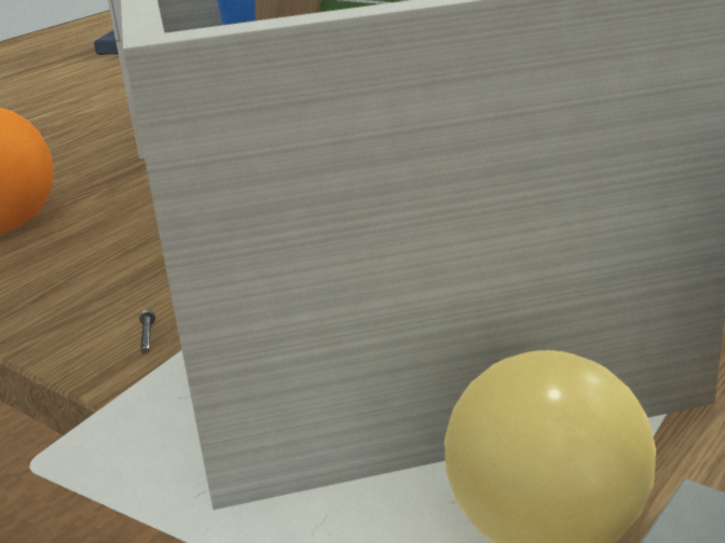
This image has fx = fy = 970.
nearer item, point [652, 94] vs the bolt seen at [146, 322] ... point [652, 94]
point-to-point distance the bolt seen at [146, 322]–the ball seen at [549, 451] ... 245 millimetres
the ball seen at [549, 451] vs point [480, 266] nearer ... the ball seen at [549, 451]
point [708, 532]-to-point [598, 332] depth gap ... 70 millimetres
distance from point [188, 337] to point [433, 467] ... 109 millimetres
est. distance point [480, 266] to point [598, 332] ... 57 millimetres
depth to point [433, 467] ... 363 millimetres
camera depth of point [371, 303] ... 327 millimetres
